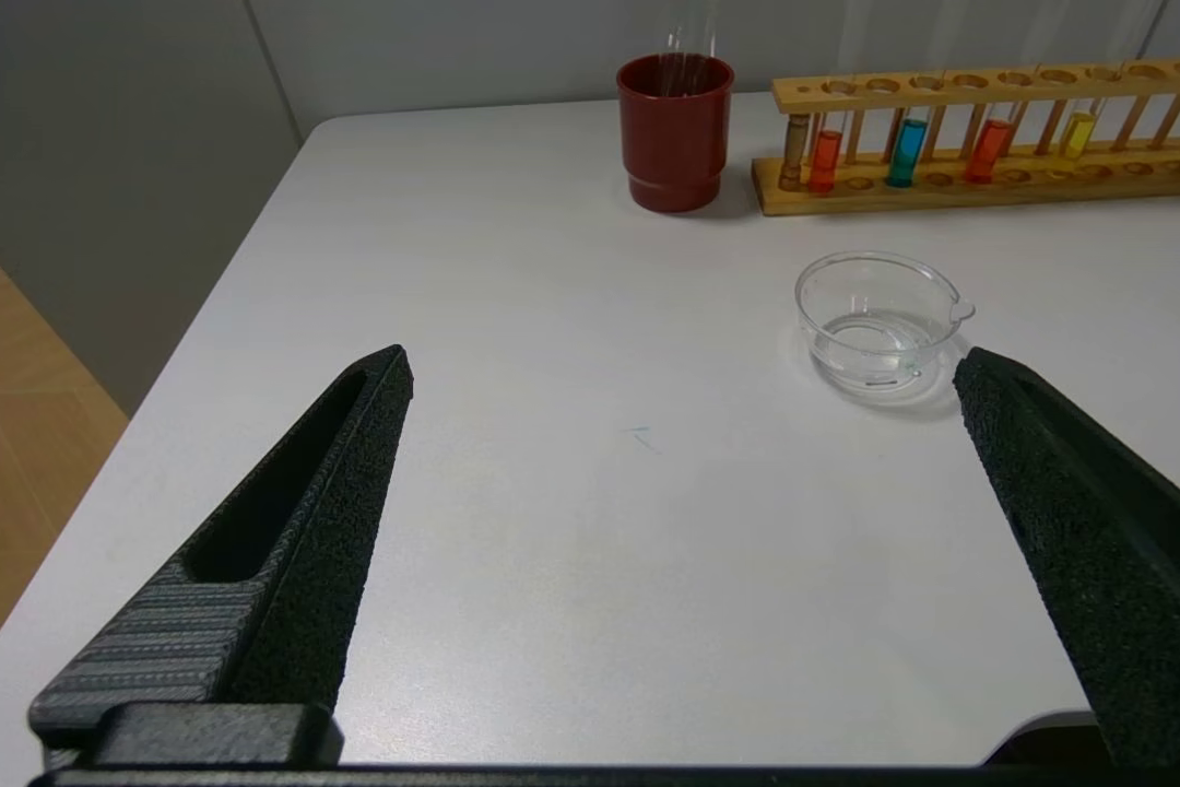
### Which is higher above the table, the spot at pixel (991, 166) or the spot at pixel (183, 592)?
The spot at pixel (183, 592) is higher.

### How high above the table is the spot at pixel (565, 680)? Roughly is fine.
Its height is 0.00 m.

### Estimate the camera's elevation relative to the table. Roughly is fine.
The camera is at 0.29 m.

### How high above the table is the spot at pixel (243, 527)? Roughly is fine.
Its height is 0.22 m.

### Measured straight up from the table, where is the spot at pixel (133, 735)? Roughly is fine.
Its height is 0.22 m.

